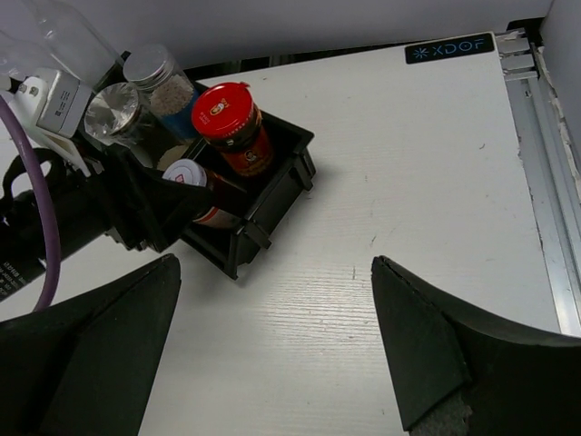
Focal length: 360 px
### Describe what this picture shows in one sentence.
A black container holding several jars and bottles sits on a table, with a black robotic arm or gripper beside it and two dark gripper fingers in the foreground.

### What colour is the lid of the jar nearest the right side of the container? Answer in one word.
Red

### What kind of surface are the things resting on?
They are on a flat, white tabletop with some scuff marks.

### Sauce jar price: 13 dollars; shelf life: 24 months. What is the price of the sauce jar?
The sauce jar costs 13 dollars.

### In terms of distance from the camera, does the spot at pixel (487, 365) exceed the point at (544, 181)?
no

